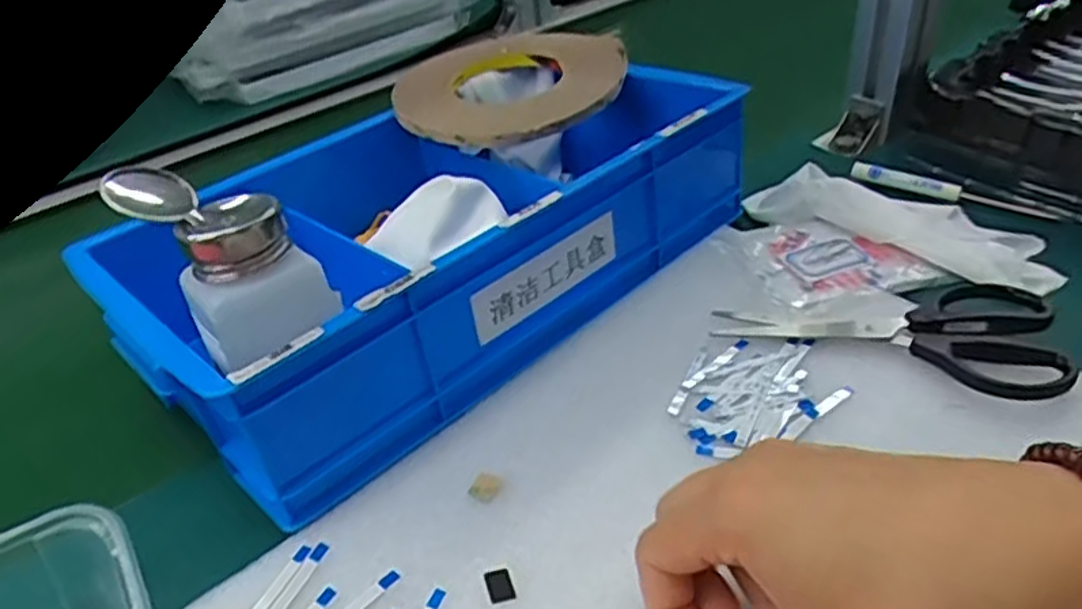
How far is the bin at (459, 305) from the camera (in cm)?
45.7
